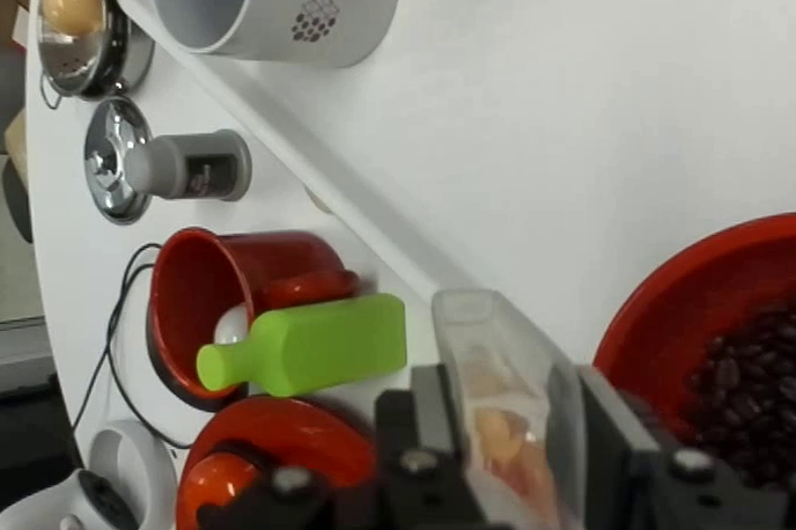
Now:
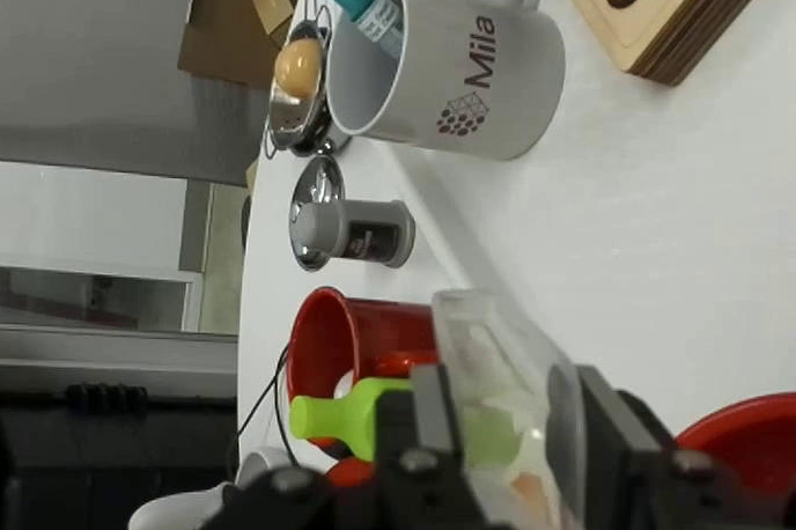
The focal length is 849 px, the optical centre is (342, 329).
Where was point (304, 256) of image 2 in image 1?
[112, 209]
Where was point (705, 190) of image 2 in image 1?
[577, 60]
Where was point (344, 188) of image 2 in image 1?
[148, 128]
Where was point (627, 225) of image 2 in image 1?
[500, 108]
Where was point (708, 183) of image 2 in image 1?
[579, 52]
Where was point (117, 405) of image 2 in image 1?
out of view
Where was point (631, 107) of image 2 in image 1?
out of view
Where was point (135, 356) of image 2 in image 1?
out of view
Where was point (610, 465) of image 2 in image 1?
on the gripper
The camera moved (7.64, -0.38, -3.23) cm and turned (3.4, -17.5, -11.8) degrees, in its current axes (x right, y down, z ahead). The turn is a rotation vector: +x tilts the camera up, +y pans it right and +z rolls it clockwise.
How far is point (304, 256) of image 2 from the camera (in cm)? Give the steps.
Same point in image 1: (112, 209)
Lens distortion: small
With the camera's turn undone = (112, 209) rotated by (-3.4, 17.5, 11.8) degrees = (399, 246)
Disparity in x = 399 − 304 = 95 px
Pixels from centre = 399 − 342 = 57 px
Depth = (focal length × move right − pixels from centre × move ahead) ÷ disparity = (849 × 7.64 − 57 × (-3.23)) ÷ 95 = (6486.36 − (-184.11)) ÷ 95 = 6670.47 ÷ 95 = 70.2 cm
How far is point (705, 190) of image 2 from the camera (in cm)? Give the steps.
Same point in image 1: (577, 60)
Lens distortion: small
With the camera's turn undone = (577, 60) rotated by (-3.4, 17.5, 11.8) degrees = (940, 167)
Disparity in x = 940 − 705 = 235 px
Pixels from centre = 940 − 342 = 598 px
Depth = (focal length × move right − pixels from centre × move ahead) ÷ disparity = (849 × 7.64 − 598 × (-3.23)) ÷ 235 = (6486.36 − (-1931.54)) ÷ 235 = 8417.9 ÷ 235 = 35.8 cm
